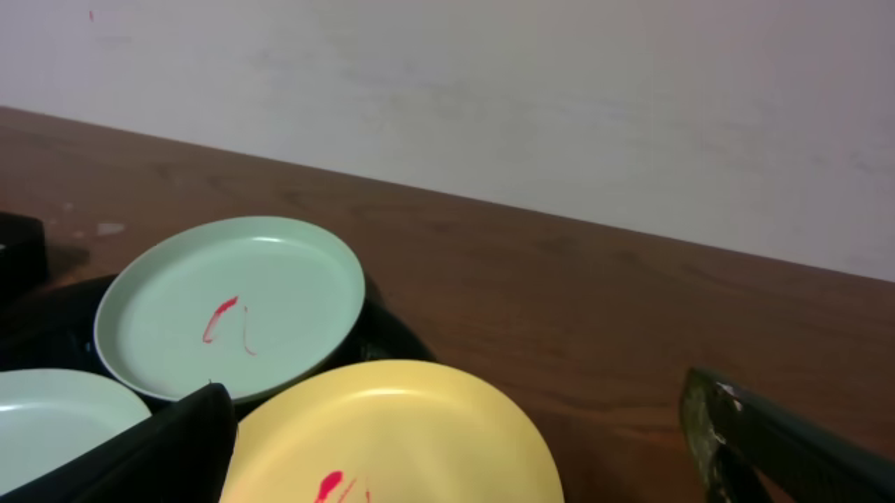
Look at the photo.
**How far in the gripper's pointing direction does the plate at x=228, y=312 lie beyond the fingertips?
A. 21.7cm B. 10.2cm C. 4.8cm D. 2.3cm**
A

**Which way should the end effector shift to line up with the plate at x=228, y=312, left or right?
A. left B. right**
A

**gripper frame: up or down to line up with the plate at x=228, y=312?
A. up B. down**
B

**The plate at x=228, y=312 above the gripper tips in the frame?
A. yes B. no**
A

